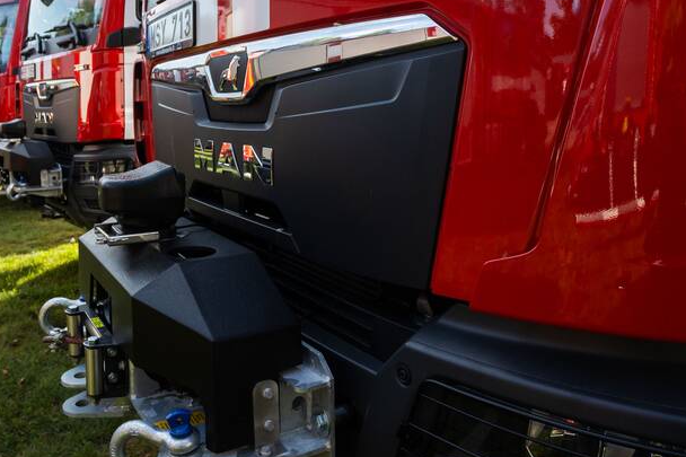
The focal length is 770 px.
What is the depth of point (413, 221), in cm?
163.8
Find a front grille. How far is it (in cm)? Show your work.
Position in the image: (340, 300)
Edge pixels: (232, 235), (411, 335)
Size in the image = √((411 − 232)² + (335 − 235)²) = 205 px
Physical size ≈ 51.6 cm
Depth = focal length × physical size / size in the image = 770 × 51.6 / 205 = 193.8 cm
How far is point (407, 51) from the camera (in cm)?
162.9
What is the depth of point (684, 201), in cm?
124.6
